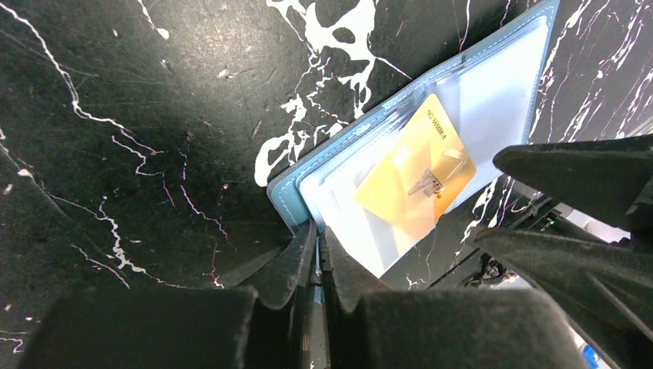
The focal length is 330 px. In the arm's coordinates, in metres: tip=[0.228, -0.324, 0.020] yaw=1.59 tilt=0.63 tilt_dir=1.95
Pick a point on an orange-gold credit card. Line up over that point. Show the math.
Orange-gold credit card: pixel (425, 171)
Where the gripper would land: (310, 222)
Gap right in the picture ≈ 0.059 m
Gap up in the picture ≈ 0.012 m
Picture right, in the arm's axes = (cos(yaw), sin(yaw)) = (cos(1.59), sin(1.59)) = (-0.019, 1.000)
Picture up, in the arm's axes = (-sin(yaw), cos(yaw)) = (-1.000, -0.019)
Move = gap right × picture right + gap up × picture up = 0.059 × (-0.019, 1.000) + 0.012 × (-1.000, -0.019) = (-0.013, 0.059) m
New position = tip + move = (0.228, -0.324) + (-0.013, 0.059) = (0.215, -0.265) m
Length of the move = √((-0.013)² + 0.059²) = 0.060 m
Already lined up (within 0.02 m)? 0.060 ≥ 0.02, so no
